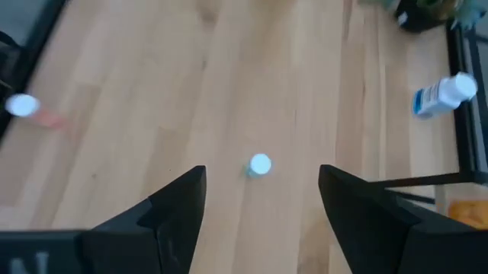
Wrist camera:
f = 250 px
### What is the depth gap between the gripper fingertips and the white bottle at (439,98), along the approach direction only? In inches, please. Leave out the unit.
12.2

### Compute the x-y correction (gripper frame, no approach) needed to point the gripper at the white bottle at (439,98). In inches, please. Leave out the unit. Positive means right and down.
(12.4, 1.2)

